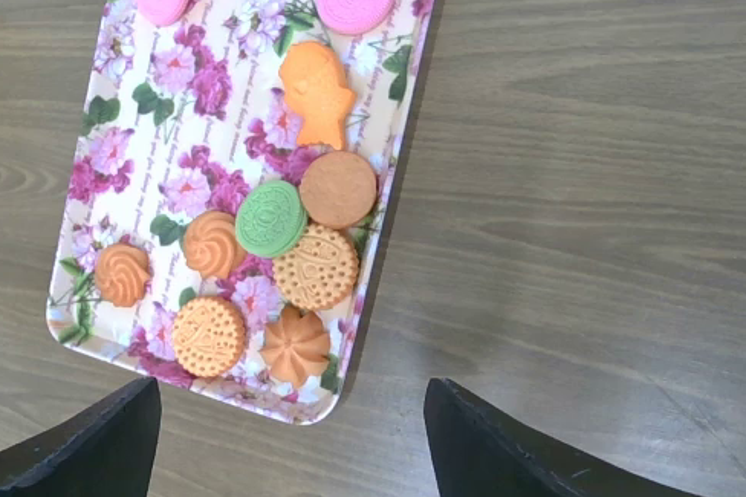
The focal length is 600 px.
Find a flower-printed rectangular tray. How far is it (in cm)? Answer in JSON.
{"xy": [190, 126], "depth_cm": 36.9}
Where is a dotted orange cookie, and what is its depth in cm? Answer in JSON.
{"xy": [317, 276], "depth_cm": 32.5}
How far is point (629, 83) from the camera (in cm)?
27.8
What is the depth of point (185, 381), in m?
0.36
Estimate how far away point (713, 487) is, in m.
0.27
